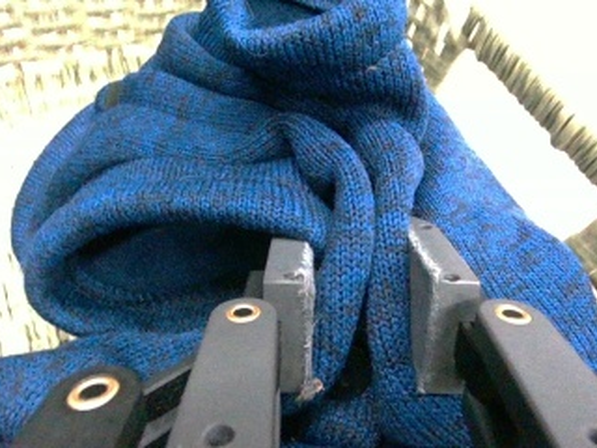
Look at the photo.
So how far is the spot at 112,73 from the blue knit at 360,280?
about 22.3 centimetres
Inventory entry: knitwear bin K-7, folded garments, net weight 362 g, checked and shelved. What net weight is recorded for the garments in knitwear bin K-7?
362 g
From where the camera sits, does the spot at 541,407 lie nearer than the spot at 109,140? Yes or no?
yes
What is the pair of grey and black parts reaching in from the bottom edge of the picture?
They are the two jaws of a gripper.
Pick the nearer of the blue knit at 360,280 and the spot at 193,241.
the blue knit at 360,280
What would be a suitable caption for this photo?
A robot gripper closes in on a crumpled piece of knitted fabric lying on a woven surface.
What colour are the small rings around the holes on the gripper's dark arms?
The rings are a coppery gold colour.
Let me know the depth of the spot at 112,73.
about 24.3 centimetres
